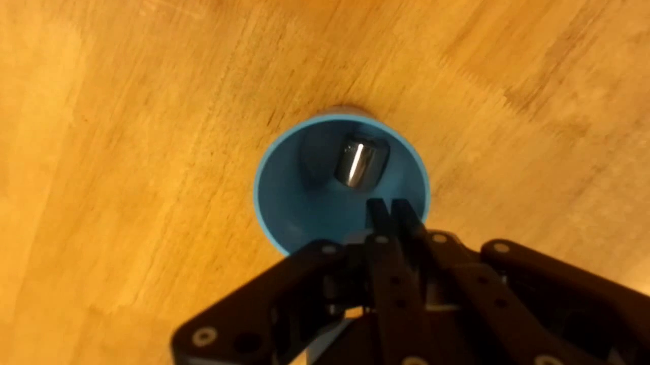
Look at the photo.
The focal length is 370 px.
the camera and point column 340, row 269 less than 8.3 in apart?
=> Yes
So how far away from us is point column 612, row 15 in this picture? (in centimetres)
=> Around 20.0 cm
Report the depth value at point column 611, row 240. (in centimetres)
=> Around 24.7 cm
